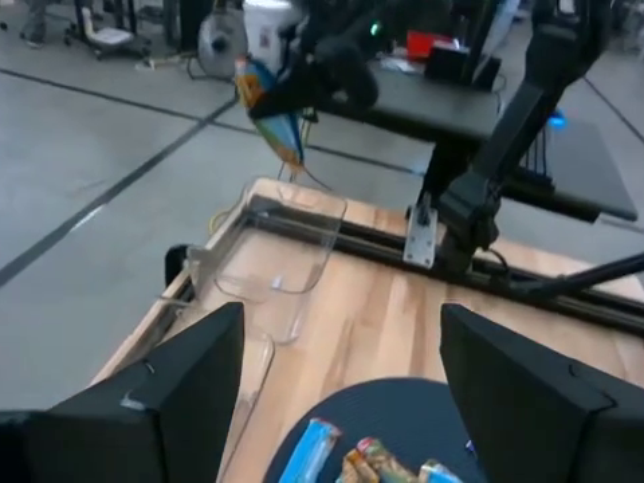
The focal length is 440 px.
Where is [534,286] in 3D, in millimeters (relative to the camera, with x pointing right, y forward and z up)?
(342, 713, -73)

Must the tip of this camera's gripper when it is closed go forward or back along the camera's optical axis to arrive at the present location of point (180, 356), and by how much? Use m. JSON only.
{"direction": "back", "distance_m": 0.036}

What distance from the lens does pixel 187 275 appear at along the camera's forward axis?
0.620m

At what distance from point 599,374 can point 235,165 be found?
108.08 inches

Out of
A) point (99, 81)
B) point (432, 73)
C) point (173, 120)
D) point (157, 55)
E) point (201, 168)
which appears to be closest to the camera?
point (432, 73)

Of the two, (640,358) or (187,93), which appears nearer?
(640,358)

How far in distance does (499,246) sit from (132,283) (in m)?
1.488

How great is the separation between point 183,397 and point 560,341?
72.0 cm

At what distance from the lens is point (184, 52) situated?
4.103 meters

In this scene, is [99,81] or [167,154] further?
[99,81]

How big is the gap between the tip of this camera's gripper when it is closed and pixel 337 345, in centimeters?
49.6

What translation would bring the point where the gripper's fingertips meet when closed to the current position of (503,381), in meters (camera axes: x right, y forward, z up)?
(0.027, -0.032, -0.005)

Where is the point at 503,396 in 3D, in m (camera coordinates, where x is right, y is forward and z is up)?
(0.032, 0.078, -0.028)

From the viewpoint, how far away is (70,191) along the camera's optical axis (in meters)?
2.225

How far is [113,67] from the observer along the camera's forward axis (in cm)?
371.0

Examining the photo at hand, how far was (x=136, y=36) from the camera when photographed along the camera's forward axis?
410.3 centimetres

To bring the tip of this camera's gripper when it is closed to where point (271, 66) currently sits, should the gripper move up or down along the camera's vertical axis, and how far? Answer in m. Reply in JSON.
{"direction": "up", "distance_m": 0.184}

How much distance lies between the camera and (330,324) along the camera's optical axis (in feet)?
2.036

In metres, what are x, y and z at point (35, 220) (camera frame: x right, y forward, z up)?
(-1.368, 2.000, 0.099)

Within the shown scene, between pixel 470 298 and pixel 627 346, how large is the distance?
24.1cm

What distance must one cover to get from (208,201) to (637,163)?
11.125 feet

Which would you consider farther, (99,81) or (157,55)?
(157,55)

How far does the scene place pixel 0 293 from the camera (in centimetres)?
163.4

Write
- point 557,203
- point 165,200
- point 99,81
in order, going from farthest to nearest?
point 99,81 → point 165,200 → point 557,203

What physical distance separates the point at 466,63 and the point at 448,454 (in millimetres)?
946

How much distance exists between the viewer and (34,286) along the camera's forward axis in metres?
1.686

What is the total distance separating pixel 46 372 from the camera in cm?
139.9
